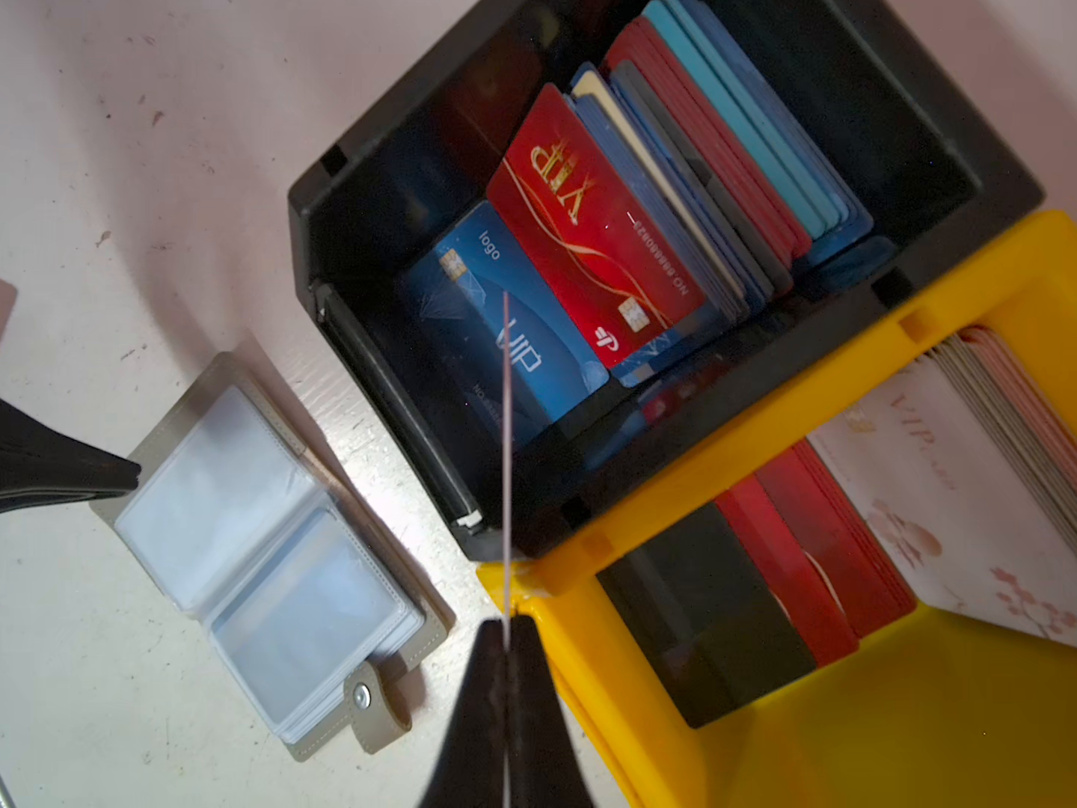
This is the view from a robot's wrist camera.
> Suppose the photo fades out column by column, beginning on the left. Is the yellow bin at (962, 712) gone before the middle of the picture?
no
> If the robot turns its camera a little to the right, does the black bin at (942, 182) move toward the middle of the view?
yes
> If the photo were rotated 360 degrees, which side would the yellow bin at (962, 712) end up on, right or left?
right
